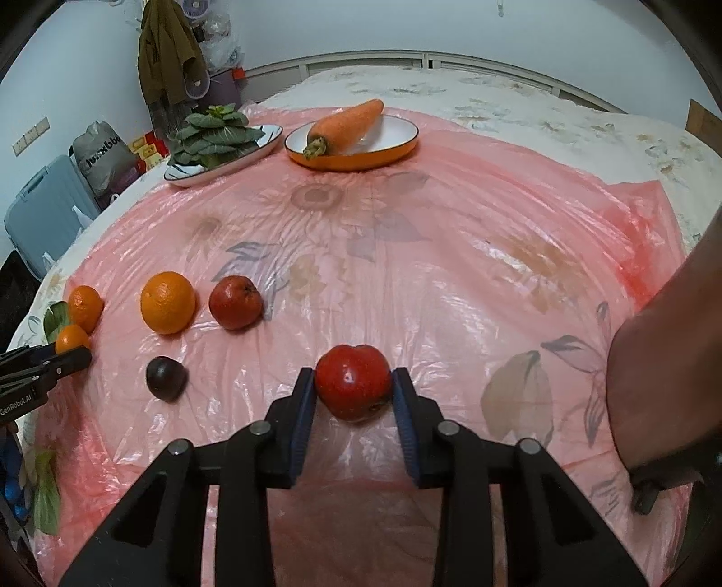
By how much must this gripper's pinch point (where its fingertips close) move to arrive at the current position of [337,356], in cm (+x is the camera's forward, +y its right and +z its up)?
(-2.0, -0.7, 1.5)

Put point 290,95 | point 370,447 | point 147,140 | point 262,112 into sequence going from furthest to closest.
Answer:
point 147,140 > point 290,95 > point 262,112 > point 370,447

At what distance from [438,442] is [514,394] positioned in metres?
0.074

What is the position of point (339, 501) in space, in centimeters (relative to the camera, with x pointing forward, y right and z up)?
(9.7, -0.6, -8.5)

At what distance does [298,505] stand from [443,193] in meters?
0.251

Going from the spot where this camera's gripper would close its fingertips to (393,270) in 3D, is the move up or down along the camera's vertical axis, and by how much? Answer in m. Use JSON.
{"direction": "up", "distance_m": 0.057}

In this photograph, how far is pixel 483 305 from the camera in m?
0.153

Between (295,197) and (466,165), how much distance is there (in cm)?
18.6

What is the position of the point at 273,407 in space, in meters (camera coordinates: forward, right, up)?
(0.091, -0.028, -0.037)

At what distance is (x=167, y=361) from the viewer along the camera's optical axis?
0.442 feet

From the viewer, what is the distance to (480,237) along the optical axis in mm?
188

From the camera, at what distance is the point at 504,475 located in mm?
61

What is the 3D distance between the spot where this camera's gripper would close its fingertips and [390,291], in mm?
59

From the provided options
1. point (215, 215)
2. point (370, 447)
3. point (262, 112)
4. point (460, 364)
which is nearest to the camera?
point (370, 447)

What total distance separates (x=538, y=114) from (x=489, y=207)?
559mm

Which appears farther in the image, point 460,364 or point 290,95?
point 290,95

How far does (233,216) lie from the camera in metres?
0.229

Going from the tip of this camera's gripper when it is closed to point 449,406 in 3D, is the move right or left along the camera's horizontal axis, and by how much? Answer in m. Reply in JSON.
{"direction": "right", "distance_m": 0.045}

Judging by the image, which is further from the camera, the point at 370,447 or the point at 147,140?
the point at 147,140

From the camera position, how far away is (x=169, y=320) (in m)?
0.156

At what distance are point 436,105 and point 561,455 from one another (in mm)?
578

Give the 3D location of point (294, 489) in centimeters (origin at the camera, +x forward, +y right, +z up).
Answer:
(10.1, -2.6, -8.3)

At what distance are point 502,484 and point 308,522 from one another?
0.266 feet

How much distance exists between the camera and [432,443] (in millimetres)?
73

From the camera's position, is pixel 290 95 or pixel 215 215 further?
pixel 290 95

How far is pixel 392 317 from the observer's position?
153 mm

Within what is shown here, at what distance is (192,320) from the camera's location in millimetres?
171
